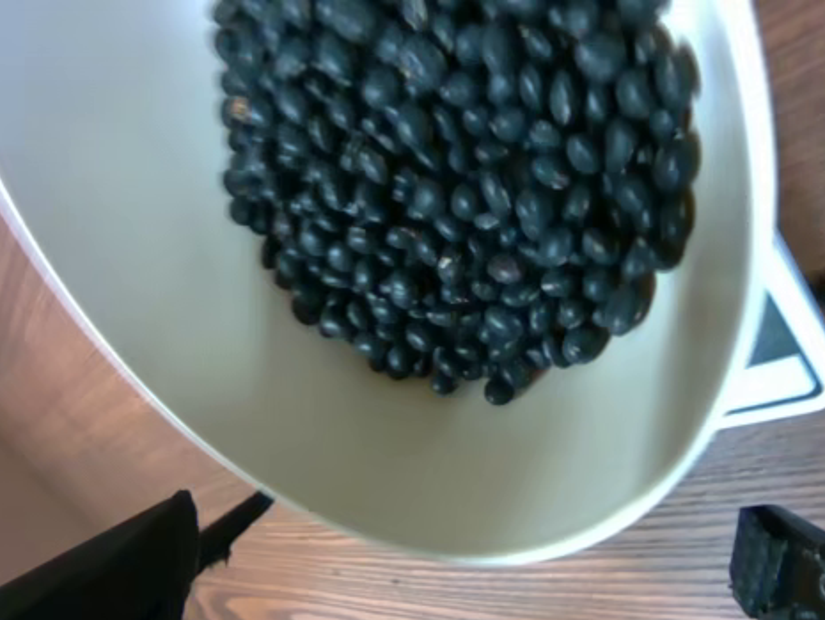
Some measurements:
measured fingertip distance to the scale at (788, 384) (centimeters): 11.7
the white bowl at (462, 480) offset from gripper (L/R) (centimeters; use signs: + is right): -0.3
